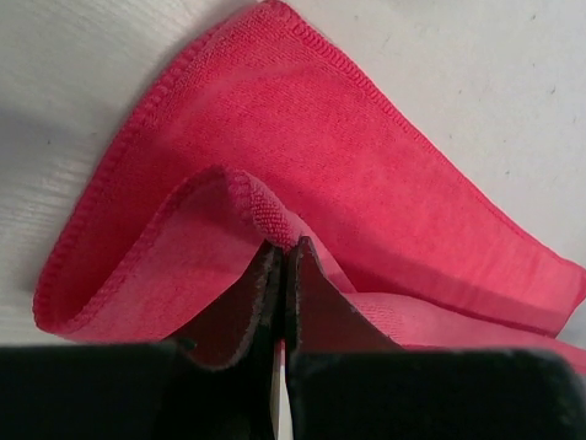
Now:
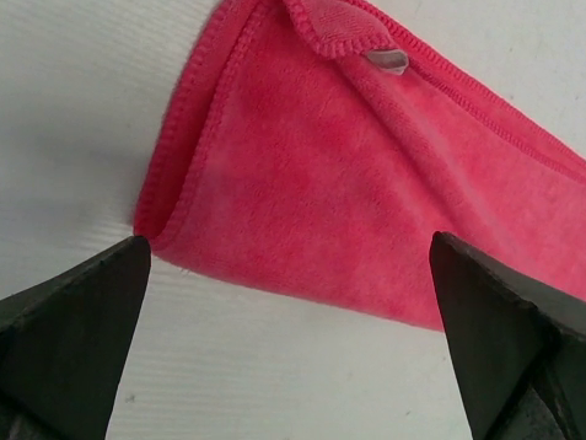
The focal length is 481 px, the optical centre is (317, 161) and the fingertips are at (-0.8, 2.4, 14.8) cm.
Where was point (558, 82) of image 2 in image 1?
[492, 126]
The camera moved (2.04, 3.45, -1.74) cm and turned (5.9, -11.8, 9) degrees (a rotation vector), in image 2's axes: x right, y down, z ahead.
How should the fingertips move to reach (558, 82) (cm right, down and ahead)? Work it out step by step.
In image 1: (492, 126)
Lens distortion: small
With the camera's turn undone = (492, 126) rotated by (-5.9, 11.8, -9) degrees = (609, 137)
Disparity in y = 137 − 82 = 55 px
Pixels from centre = 137 − 161 = -24 px
Depth = (focal length × move down − pixels from centre × move ahead) ÷ disparity = (481 × 3.45 − (-24) × (-1.74)) ÷ 55 = (1659.45 − 41.76) ÷ 55 = 1617.69 ÷ 55 = 29.4 cm
Right of the camera = (x − centre x) × depth ÷ focal length = (558 − 317) × 29.4 ÷ 481 = 14.7 cm
Down from the camera = (y − centre y) × depth ÷ focal length = (82 − 161) × 29.4 ÷ 481 = -4.8 cm
Offset = (right, down, depth) − fingertips = (14.7, -4.8, 29.4) − (-0.8, 2.4, 14.8) = (15.5, -7.2, 14.6) cm
Between the fingers? no
